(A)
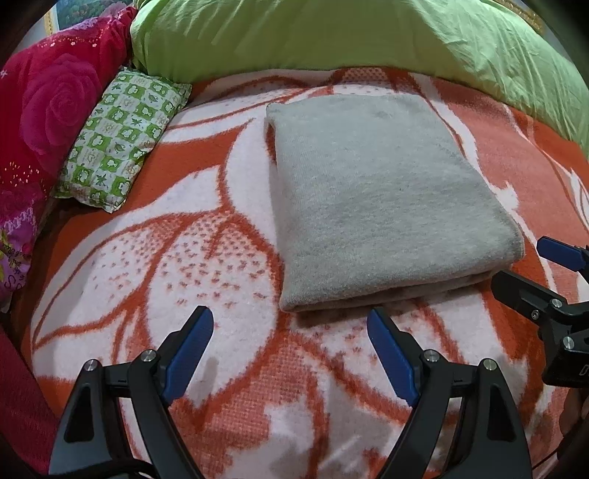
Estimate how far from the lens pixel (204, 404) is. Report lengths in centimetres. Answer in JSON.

{"result_cm": 13.9}

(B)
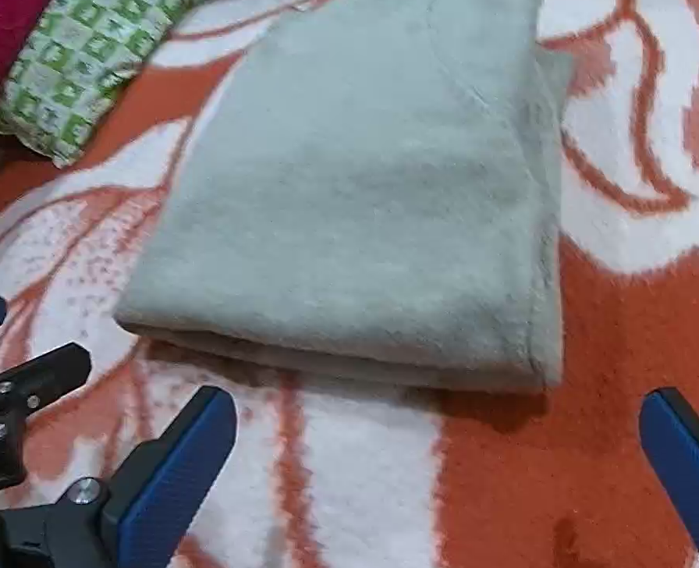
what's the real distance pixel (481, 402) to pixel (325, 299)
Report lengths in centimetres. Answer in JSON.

{"result_cm": 8.2}

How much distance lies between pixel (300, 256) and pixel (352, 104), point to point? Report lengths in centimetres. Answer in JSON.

{"result_cm": 9.4}

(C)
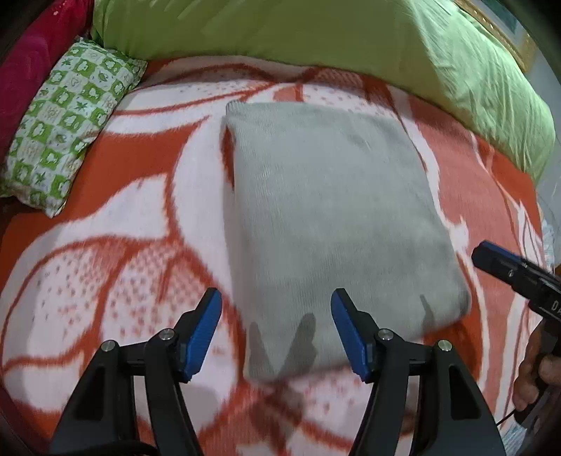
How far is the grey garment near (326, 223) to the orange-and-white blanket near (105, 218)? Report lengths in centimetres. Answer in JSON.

{"result_cm": 25.7}

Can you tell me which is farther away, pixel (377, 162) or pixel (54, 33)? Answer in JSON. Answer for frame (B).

{"result": "pixel (54, 33)"}

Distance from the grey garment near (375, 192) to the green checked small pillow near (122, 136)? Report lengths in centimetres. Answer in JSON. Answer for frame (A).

{"result_cm": 45.0}

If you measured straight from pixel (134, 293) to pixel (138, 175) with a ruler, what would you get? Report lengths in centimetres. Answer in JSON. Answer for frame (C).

{"result_cm": 15.5}

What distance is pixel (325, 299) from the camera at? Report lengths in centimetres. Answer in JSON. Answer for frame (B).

{"result_cm": 20.0}

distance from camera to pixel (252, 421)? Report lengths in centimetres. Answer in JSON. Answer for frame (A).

{"result_cm": 13.0}

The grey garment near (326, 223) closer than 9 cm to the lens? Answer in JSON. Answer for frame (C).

{"result": false}

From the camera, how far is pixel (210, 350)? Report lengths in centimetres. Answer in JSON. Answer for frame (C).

{"result_cm": 16.6}

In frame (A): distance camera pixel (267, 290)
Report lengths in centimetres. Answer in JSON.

{"result_cm": 20.0}

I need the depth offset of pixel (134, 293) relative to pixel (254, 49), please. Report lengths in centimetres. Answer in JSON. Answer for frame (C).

{"result_cm": -10.9}

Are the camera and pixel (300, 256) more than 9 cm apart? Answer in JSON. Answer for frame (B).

{"result": true}

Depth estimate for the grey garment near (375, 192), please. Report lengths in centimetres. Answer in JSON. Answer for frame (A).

{"result_cm": 17.3}

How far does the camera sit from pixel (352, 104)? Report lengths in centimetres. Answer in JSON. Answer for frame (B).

{"result_cm": 25.0}

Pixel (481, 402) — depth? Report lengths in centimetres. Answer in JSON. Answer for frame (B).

{"result_cm": 20.1}

